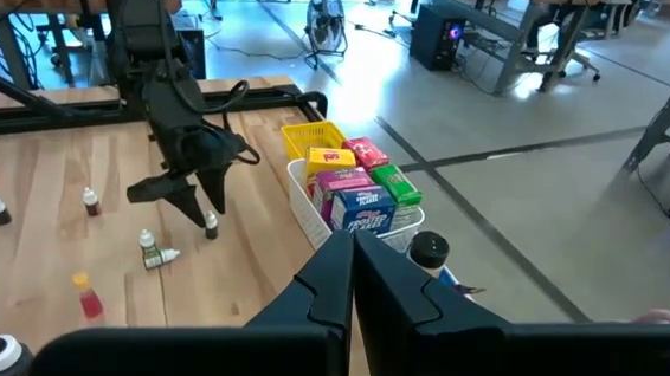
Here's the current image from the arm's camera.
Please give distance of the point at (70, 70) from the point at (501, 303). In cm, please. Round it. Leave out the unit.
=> 305
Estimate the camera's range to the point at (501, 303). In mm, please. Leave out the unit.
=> 1612
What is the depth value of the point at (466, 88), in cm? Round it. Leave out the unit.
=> 334
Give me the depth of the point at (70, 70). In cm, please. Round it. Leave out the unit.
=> 263
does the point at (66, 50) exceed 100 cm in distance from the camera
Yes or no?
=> yes
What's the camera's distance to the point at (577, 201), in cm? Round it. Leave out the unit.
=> 225
